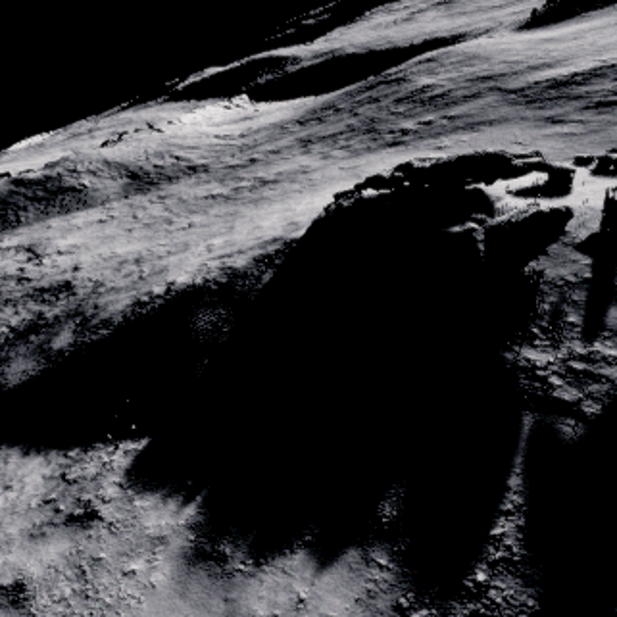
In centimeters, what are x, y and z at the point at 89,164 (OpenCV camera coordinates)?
(-1272, -880, 3686)

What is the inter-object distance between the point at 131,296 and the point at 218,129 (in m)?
31.4

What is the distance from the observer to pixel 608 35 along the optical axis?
2477 cm

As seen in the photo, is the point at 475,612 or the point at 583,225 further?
the point at 583,225

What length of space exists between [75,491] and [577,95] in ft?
55.7

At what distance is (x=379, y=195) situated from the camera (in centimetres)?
1212

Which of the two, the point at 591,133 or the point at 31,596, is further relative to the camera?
the point at 591,133

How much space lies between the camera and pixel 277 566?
7017 millimetres

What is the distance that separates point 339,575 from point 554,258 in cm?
578

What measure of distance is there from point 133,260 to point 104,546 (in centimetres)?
1290

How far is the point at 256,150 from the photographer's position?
31.3 m

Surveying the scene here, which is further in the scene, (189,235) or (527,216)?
(189,235)

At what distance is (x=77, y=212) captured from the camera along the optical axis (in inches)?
1246

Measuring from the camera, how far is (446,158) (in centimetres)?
1189

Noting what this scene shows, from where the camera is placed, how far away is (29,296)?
21.2 m

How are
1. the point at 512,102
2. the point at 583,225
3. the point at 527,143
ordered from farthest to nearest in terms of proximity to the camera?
1. the point at 512,102
2. the point at 527,143
3. the point at 583,225

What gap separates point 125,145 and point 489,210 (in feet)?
122

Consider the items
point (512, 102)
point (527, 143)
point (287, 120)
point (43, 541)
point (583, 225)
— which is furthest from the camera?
point (287, 120)

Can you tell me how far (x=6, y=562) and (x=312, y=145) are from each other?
20968mm

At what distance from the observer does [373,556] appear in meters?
6.60

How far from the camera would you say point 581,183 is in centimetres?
1176

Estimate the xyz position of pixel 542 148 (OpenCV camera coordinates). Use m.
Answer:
(6.16, -4.22, 15.08)

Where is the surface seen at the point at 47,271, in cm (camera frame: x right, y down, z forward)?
(-926, -163, 2356)
